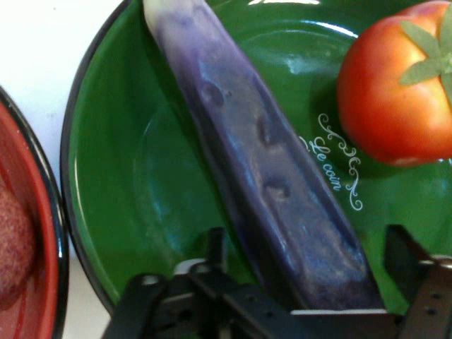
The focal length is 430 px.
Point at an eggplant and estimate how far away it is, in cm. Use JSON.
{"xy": [268, 162], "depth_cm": 18.3}
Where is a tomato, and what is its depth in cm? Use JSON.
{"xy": [395, 85], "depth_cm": 17.4}
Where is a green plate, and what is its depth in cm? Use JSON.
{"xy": [142, 177], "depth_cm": 21.0}
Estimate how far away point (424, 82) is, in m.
0.171
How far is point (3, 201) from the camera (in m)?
0.170
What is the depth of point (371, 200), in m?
0.223
